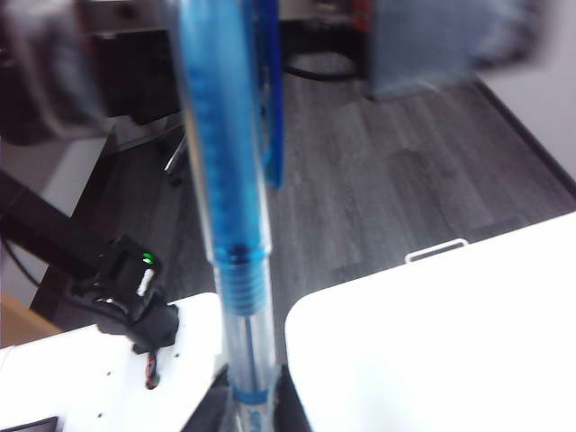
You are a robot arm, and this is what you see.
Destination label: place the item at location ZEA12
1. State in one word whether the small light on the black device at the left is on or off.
On
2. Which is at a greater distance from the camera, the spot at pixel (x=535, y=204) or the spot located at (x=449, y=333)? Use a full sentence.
Ranking the spot at pixel (x=535, y=204) and the spot located at (x=449, y=333) by depth, the farther comes out as the spot at pixel (x=535, y=204).
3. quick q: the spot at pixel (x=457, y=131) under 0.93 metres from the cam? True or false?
false
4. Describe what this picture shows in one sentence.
A blurry blue and clear tube-like object is close to the camera, with white surfaces, a black device with a small light and a dark wood-look floor behind it.
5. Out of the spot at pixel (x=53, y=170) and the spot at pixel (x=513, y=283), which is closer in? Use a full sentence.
Weighing the spot at pixel (x=53, y=170) against the spot at pixel (x=513, y=283) for camera distance, the nearer is the spot at pixel (x=513, y=283).
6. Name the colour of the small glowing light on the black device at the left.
Green
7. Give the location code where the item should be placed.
ZEA12
